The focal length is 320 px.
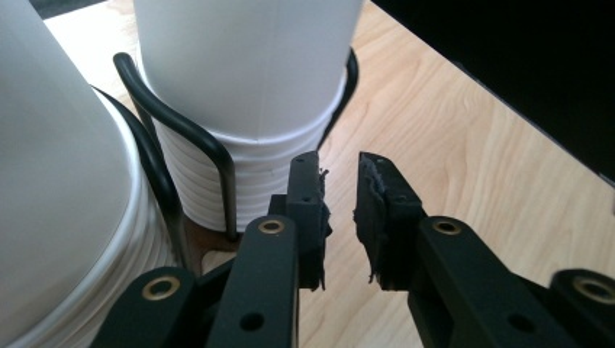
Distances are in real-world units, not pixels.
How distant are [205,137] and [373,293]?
177 millimetres

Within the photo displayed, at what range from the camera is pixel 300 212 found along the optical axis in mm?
74

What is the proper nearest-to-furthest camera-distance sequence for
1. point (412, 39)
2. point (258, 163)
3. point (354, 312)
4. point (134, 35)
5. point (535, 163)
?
point (258, 163)
point (354, 312)
point (134, 35)
point (535, 163)
point (412, 39)

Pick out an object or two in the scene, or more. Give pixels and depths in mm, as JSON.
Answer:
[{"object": "stacked rims", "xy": [247, 180], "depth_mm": 144}]

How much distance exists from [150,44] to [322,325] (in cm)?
19.0

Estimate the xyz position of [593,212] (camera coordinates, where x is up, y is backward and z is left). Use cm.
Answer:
(-4.0, -32.4, -29.7)

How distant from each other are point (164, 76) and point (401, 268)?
95 millimetres

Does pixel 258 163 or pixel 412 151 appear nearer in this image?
pixel 258 163

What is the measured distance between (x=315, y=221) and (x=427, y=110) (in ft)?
0.99

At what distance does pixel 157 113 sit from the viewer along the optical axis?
107mm

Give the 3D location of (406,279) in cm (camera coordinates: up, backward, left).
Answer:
(-2.8, -8.4, -2.7)

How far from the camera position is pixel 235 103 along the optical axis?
0.343 ft

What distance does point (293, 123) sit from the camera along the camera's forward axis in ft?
0.39

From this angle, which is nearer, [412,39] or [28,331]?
[28,331]

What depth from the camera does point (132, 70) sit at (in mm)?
114

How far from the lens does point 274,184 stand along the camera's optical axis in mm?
154

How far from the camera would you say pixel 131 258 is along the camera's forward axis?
0.322ft

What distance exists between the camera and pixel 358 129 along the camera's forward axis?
0.987 feet
